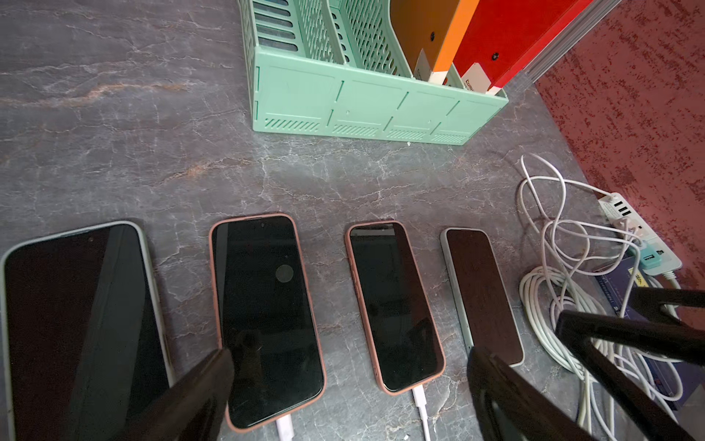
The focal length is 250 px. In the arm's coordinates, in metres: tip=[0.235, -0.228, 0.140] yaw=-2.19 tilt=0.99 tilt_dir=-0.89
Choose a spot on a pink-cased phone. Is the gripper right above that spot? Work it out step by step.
Pink-cased phone: at (273, 215)
Where the gripper would land: (293, 355)
Error right in the picture ≈ -0.030 m
Error up in the picture ≈ 0.110 m
Picture right, in the arm's axes = (cos(yaw), sin(yaw)) = (cos(-2.19), sin(-2.19)) = (-0.580, -0.814)
Picture up, in the arm's axes = (-sin(yaw), cos(yaw)) = (0.814, -0.580)
Move = error right × picture right + error up × picture up = -0.030 × (-0.580, -0.814) + 0.110 × (0.814, -0.580) = (0.107, -0.039) m
New position = tip + move = (0.235, -0.228) + (0.107, -0.039) = (0.342, -0.267) m
Length of the move = √(0.107² + (-0.039)²) = 0.114 m
Lined up (within 0.02 m)? 0.114 ≥ 0.02, so no
